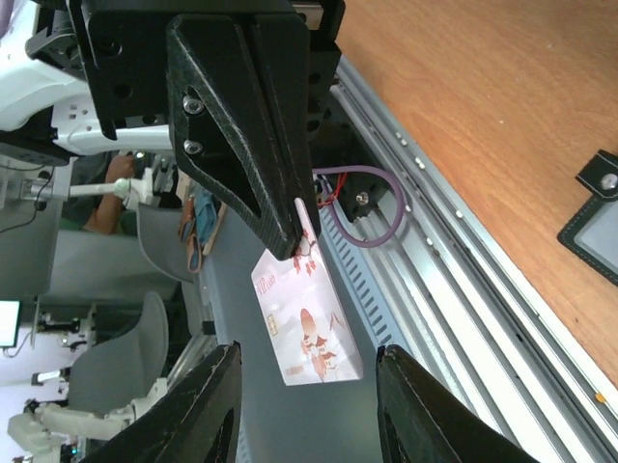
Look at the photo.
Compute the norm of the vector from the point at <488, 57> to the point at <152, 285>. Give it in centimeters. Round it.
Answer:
345 cm
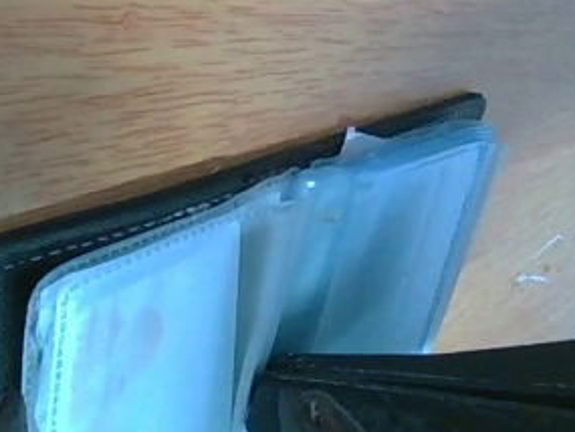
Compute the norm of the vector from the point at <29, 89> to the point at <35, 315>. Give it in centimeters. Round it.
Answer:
3 cm
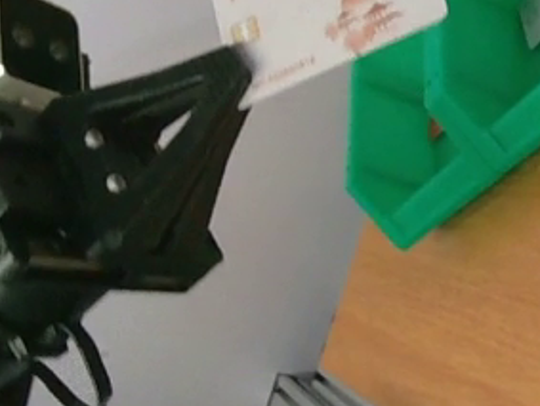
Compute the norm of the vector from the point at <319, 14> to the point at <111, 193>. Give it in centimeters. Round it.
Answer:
10 cm
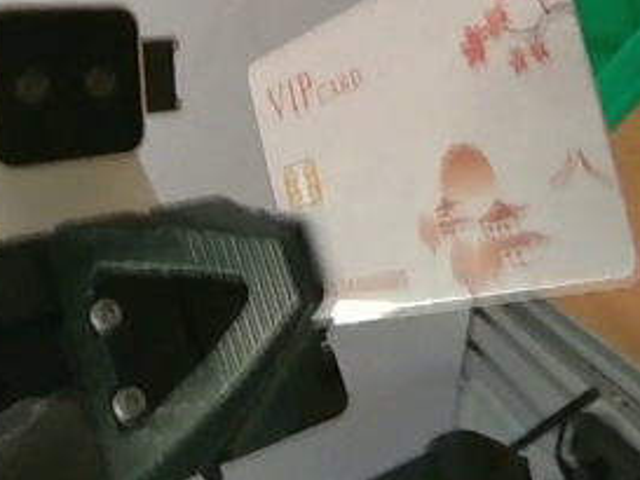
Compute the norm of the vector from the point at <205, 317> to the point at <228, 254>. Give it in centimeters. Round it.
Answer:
4 cm
